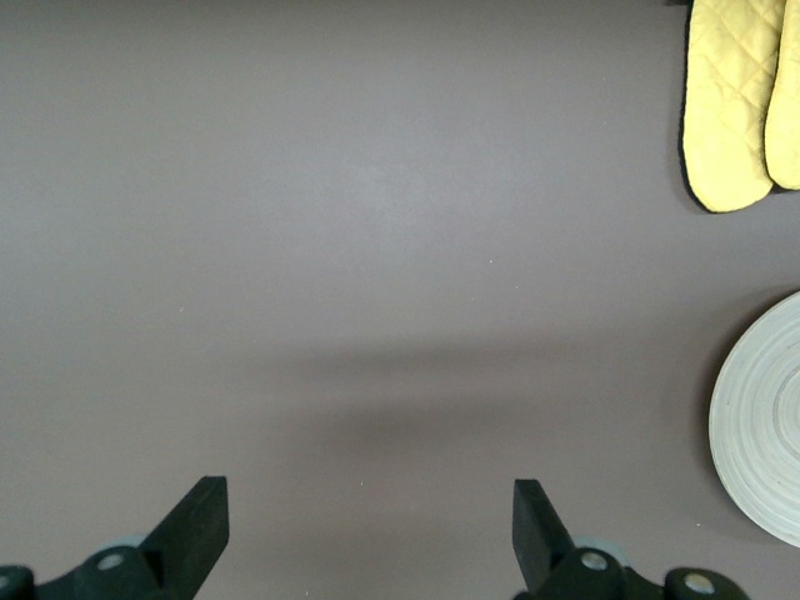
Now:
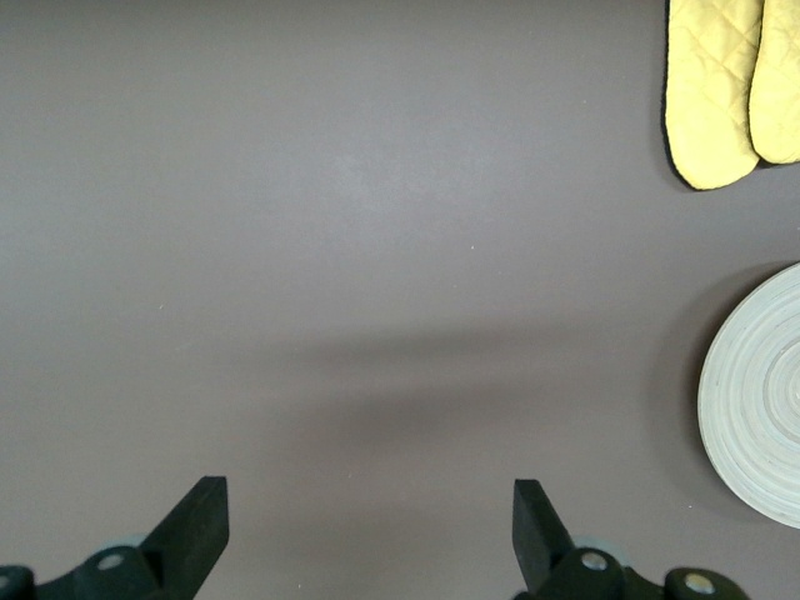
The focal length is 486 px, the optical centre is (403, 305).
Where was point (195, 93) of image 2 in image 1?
[225, 101]
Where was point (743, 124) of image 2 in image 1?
[758, 150]
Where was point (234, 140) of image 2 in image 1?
[261, 149]
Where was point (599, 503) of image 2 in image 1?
[608, 518]
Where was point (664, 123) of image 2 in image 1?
[681, 146]
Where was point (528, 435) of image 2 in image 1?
[539, 448]
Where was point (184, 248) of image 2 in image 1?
[207, 252]
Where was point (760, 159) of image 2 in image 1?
[774, 184]
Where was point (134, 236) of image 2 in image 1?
[158, 239]
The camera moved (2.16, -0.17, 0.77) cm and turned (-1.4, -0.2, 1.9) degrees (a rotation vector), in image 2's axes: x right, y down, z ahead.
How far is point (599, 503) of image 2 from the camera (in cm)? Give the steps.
Match in image 1: (608, 518)
Lens distortion: small
Corrected for the turn = (608, 518) rotated by (1.4, 0.2, -1.9) degrees = (615, 497)
Shift in x = 615 - 599 = 16 px
Pixels from centre = 615 - 403 = 212 px
Depth = (focal length * move right - pixels from centre * move ahead) / shift = (486 * 2.16 - 212 * 0.77) / 16 = (1049.76 - 163.24) / 16 = 886.52 / 16 = 55.4 cm
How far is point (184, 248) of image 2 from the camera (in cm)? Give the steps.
Match in image 1: (207, 252)
Lens distortion: small
Corrected for the turn = (207, 252) rotated by (1.4, 0.2, -1.9) degrees = (207, 247)
Shift in x = 207 - 184 = 23 px
Pixels from centre = 207 - 403 = -196 px
Depth = (focal length * move right - pixels from centre * move ahead) / shift = (486 * 2.16 - (-196) * 0.77) / 23 = (1049.76 - (-150.92)) / 23 = 1200.68 / 23 = 52.2 cm
